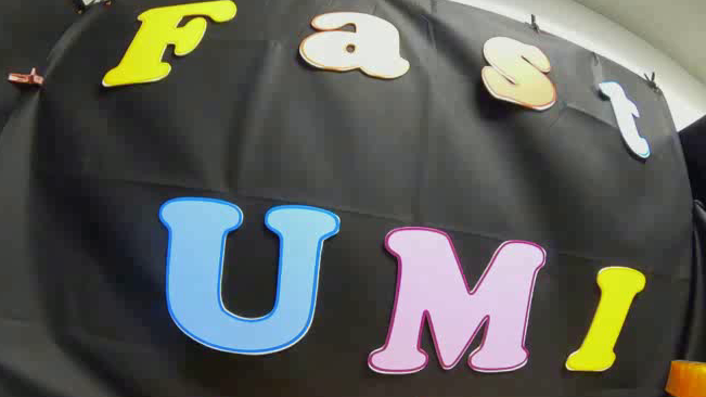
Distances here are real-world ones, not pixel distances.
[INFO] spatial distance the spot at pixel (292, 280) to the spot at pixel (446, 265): 29.8 centimeters
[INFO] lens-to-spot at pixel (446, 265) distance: 64.8 centimeters
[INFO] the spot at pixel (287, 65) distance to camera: 72.6 centimeters
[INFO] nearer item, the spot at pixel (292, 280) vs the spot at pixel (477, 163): The spot at pixel (292, 280)
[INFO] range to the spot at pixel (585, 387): 61.2 centimeters
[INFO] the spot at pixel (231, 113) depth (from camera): 67.9 centimeters
